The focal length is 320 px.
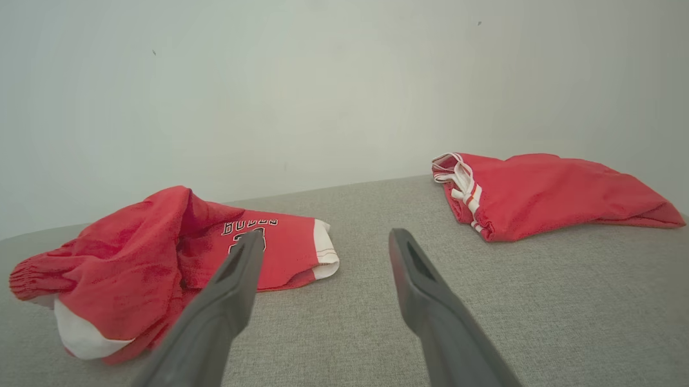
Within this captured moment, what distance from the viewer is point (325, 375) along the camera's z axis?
0.640 ft

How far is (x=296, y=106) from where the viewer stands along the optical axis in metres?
0.620

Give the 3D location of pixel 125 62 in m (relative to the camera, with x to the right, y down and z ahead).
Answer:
(-0.400, -0.239, 0.591)

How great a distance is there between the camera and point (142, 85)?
60.4 cm

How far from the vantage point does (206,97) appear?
613 millimetres

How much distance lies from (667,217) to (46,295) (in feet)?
1.770

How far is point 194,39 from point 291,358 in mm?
581

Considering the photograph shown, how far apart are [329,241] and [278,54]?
1.420 feet

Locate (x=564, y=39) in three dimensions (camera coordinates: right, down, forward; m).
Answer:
(0.387, -0.270, 0.583)

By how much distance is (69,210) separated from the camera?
689 mm

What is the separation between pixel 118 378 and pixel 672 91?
0.946 meters

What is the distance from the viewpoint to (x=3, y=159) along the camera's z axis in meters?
0.649

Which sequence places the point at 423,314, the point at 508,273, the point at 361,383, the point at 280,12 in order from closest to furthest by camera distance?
the point at 423,314 → the point at 361,383 → the point at 508,273 → the point at 280,12

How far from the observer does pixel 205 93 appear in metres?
0.611

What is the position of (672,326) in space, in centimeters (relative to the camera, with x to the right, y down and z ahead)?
(22.1, 8.8, 19.7)

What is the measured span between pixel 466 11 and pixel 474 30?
3.2cm

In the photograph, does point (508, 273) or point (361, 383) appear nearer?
point (361, 383)

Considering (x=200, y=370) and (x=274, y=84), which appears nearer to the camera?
(x=200, y=370)

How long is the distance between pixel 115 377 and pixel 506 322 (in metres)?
0.287

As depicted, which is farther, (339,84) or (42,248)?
(339,84)

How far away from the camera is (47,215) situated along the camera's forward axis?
2.274 feet

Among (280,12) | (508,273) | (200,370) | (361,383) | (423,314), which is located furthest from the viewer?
(280,12)

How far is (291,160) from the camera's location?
65.5 cm
